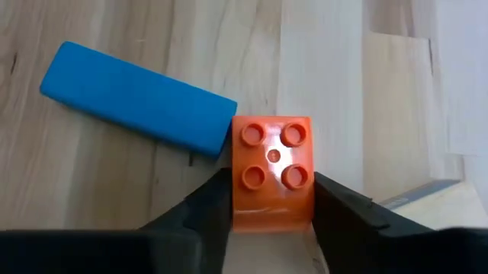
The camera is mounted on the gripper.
Operator: Picture this frame reflected across its vertical center line. On which side of the blue block at (105,87), left or right, does the orange block at (271,138) land?
A. right
B. left
Robot: B
Operator: A bar sliding in from the right side of the image would reach which one last, the orange block at (271,138) or the blue block at (105,87)?
A. the orange block
B. the blue block
Robot: B
